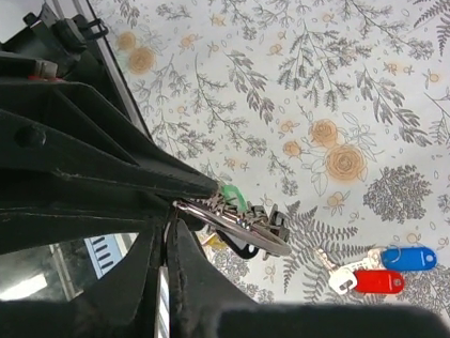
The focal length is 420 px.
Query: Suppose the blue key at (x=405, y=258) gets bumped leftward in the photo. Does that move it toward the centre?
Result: Yes
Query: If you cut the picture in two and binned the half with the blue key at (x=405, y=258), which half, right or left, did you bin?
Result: Right
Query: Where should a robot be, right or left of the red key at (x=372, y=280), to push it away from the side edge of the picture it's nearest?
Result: Right
